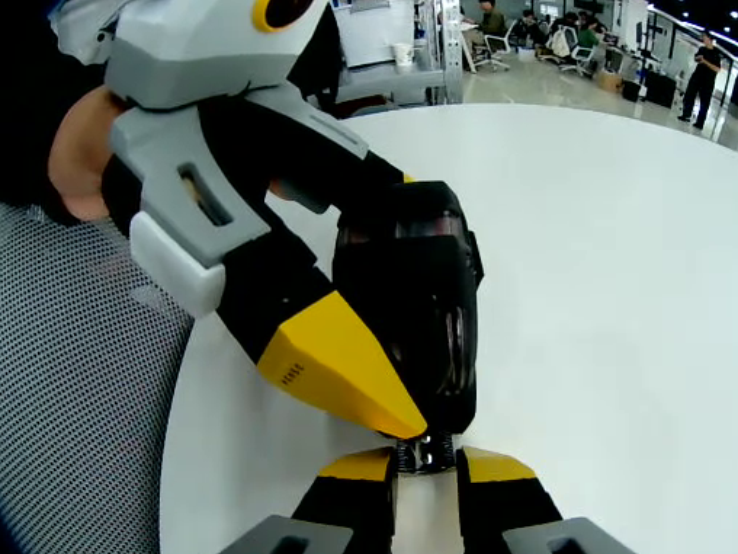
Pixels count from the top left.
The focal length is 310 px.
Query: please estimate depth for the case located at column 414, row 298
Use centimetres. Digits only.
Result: 8.8
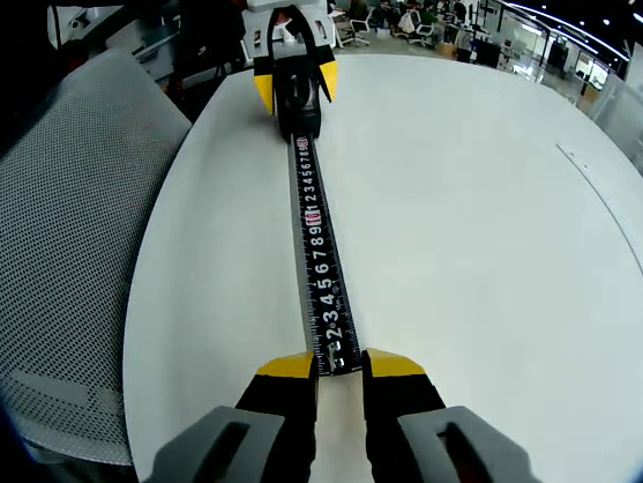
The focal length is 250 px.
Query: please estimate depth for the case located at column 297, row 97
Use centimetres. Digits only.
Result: 21.2
